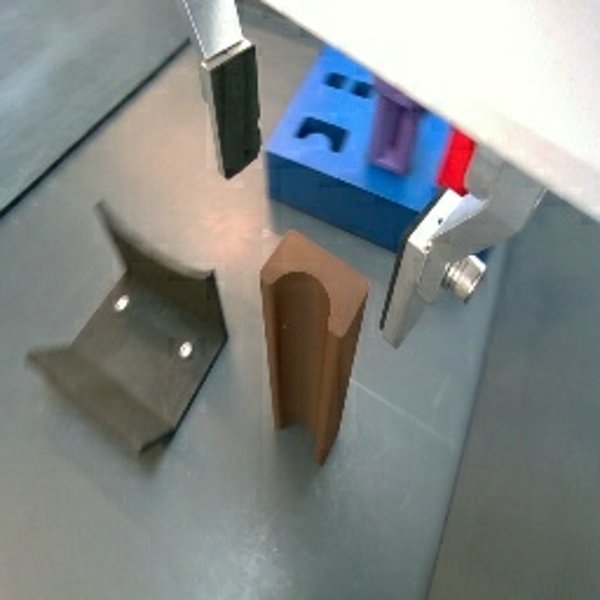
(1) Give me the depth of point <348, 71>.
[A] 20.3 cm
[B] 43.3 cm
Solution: [B]
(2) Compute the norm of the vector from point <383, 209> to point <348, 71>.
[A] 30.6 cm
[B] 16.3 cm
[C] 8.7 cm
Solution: [B]
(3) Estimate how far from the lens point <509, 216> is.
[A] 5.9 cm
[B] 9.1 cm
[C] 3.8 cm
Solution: [B]
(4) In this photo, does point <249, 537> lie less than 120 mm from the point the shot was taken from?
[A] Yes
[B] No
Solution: [B]
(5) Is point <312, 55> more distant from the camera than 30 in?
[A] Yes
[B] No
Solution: [B]
